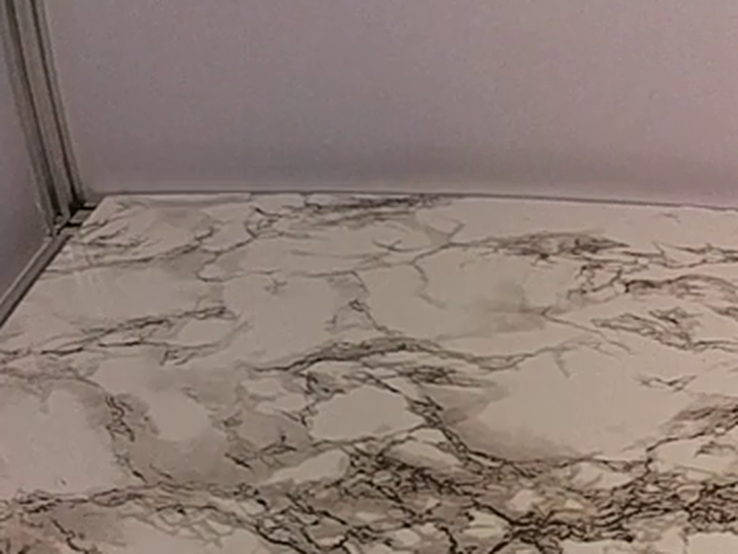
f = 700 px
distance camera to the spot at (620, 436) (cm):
33.7
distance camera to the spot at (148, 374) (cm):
40.0
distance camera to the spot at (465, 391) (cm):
37.4
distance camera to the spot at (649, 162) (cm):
55.1
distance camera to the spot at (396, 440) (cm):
34.7
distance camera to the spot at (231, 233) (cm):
52.7
